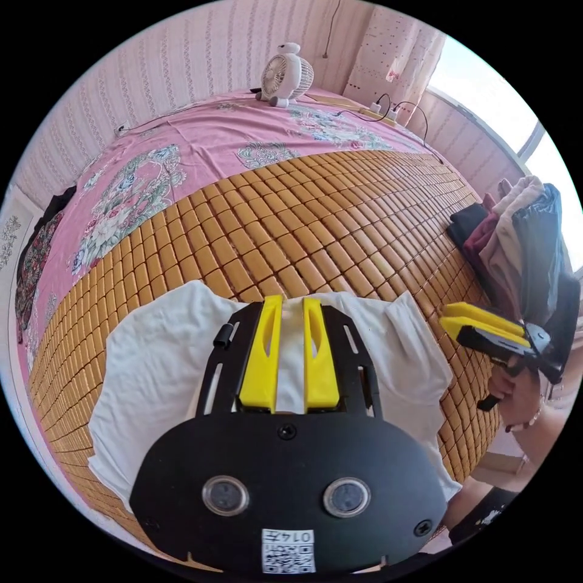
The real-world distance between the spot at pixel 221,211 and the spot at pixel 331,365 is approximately 22.8 centimeters.
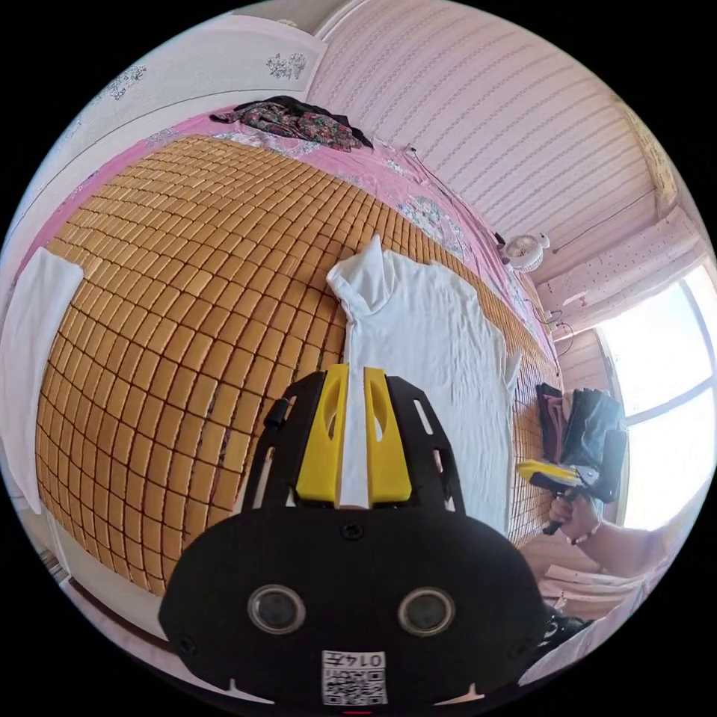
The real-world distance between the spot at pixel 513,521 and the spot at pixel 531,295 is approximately 130.5 centimeters.
